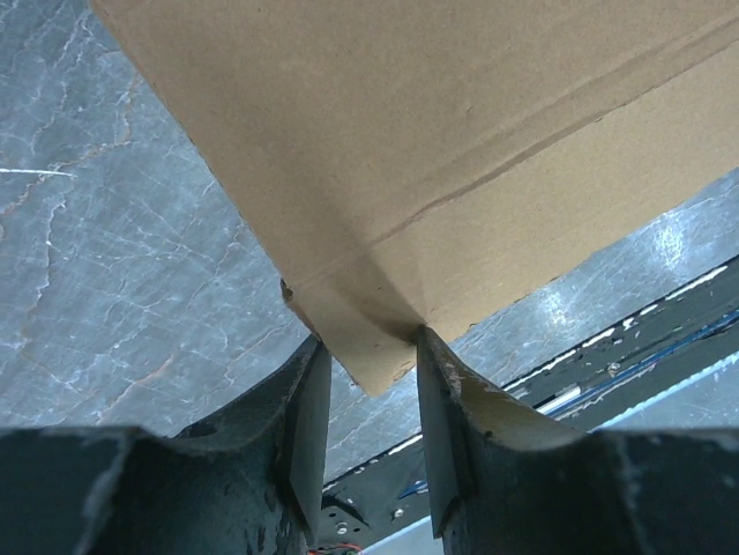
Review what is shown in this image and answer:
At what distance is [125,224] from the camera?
0.22 metres

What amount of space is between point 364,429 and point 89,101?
0.27 metres

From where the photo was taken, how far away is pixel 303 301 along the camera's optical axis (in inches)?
4.57

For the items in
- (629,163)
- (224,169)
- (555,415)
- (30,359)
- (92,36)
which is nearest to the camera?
(224,169)

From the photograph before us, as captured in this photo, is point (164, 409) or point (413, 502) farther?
point (413, 502)

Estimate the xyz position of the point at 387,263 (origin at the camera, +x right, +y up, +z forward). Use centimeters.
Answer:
(0.3, 0.4, 11.9)

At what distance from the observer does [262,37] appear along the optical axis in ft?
0.28

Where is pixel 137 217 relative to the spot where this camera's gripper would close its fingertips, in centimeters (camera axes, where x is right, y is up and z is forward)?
(-11.3, 4.8, 6.6)

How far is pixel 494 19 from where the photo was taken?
0.312ft

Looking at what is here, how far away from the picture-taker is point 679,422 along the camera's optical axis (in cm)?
44.0

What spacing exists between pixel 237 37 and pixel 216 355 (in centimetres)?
22.2

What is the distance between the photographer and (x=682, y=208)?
287 mm

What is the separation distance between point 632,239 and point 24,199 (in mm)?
339

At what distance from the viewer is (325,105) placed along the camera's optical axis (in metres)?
0.09

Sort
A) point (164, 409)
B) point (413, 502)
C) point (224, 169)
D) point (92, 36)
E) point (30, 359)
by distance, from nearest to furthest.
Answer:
point (224, 169) < point (92, 36) < point (30, 359) < point (164, 409) < point (413, 502)

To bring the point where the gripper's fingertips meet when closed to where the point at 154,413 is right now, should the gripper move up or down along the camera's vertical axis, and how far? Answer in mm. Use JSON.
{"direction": "down", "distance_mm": 69}

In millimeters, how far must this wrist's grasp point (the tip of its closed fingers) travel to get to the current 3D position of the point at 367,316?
22

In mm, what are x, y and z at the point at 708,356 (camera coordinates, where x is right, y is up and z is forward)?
(285, -69, 383)

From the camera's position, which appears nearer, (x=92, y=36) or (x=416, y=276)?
(x=416, y=276)

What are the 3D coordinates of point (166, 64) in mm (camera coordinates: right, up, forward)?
(-39, 39, 83)

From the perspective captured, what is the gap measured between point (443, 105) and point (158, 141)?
0.15 meters

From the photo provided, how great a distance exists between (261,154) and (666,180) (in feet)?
0.36

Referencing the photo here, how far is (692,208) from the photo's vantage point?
28.9cm

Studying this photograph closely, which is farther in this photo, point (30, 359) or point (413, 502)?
point (413, 502)

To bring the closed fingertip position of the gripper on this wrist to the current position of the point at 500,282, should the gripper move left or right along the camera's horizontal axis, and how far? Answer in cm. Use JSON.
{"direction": "right", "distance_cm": 4.0}

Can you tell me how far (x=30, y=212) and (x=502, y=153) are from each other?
8.28 inches

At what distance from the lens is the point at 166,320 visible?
0.25 m
